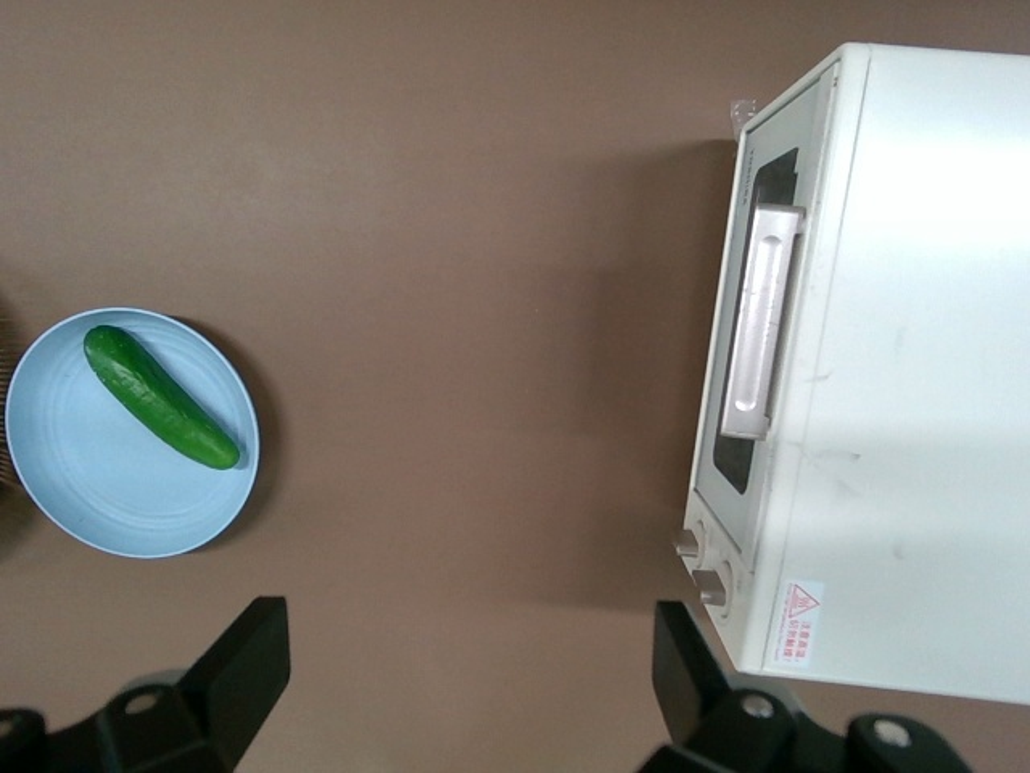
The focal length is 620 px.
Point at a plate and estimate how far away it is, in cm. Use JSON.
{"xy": [105, 479], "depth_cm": 57.1}
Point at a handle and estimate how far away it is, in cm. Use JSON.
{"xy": [778, 224], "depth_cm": 34.0}
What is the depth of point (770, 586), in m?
0.36
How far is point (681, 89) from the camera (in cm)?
50.8
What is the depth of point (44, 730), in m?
0.10
